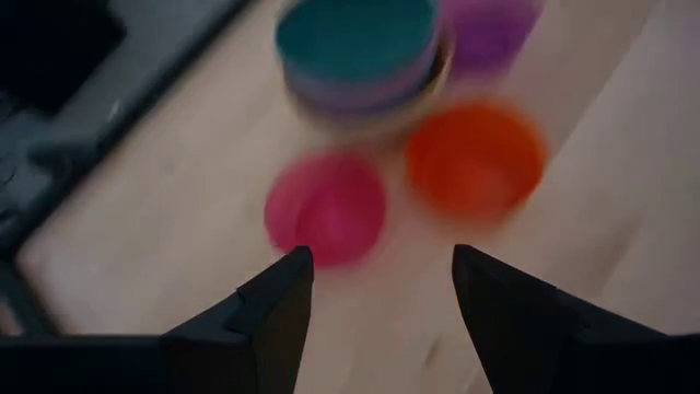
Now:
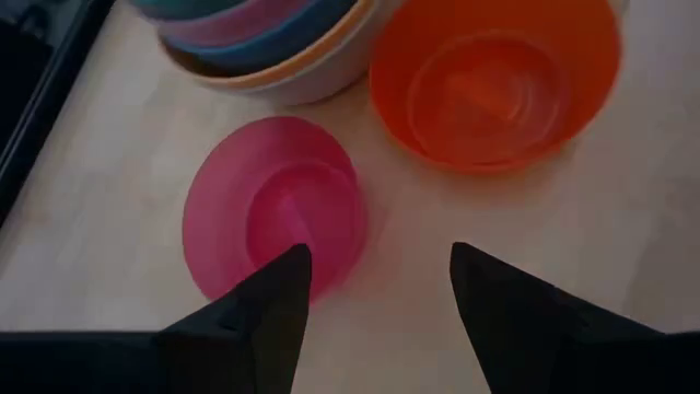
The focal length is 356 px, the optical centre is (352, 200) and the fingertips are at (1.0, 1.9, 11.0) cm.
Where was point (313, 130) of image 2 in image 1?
[362, 166]
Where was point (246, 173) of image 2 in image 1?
[309, 182]
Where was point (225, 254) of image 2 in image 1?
[284, 230]
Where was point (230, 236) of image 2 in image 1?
[290, 221]
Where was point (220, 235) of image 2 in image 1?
[285, 219]
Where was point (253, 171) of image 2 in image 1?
[314, 182]
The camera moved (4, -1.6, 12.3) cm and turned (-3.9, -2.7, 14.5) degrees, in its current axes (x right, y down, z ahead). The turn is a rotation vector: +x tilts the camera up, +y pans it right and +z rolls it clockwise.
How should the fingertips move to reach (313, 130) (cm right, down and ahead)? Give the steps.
Same point in image 1: (362, 166)
Lens distortion: small
Corrected for the turn = (362, 166) rotated by (3.9, 2.7, -14.5) degrees = (367, 138)
Shift in x = 367 - 313 = 54 px
Pixels from centre = 367 - 352 = 15 px
Depth = (focal length * move right - pixels from centre * move ahead) / shift = (356 * 4 - 15 * 12.3) / 54 = (1424 - 184.5) / 54 = 1239.5 / 54 = 23.0 cm
Right of the camera = (x - centre x) * depth / focal length = (313 - 352) * 23.0 / 356 = -2.5 cm
Down from the camera = (y - centre y) * depth / focal length = (130 - 200) * 23.0 / 356 = -4.5 cm
Offset = (right, down, depth) - fingertips = (-2.5, -4.5, 23.0) - (1.0, 1.9, 11.0) = (-3.5, -6.4, 12.0) cm
Would the fingertips close on that exact spot? no
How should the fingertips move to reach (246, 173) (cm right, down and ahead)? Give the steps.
Same point in image 1: (309, 182)
Lens distortion: small
Corrected for the turn = (309, 182) rotated by (3.9, 2.7, -14.5) degrees = (319, 167)
Shift in x = 319 - 246 = 73 px
Pixels from centre = 319 - 352 = -33 px
Depth = (focal length * move right - pixels from centre * move ahead) / shift = (356 * 4 - (-33) * 12.3) / 73 = (1424 - (-405.9)) / 73 = 1829.9 / 73 = 25.1 cm
Right of the camera = (x - centre x) * depth / focal length = (246 - 352) * 25.1 / 356 = -7.5 cm
Down from the camera = (y - centre y) * depth / focal length = (173 - 200) * 25.1 / 356 = -1.9 cm
Offset = (right, down, depth) - fingertips = (-7.5, -1.9, 25.1) - (1.0, 1.9, 11.0) = (-8.5, -3.8, 14.1) cm
Would the fingertips close on that exact spot? no
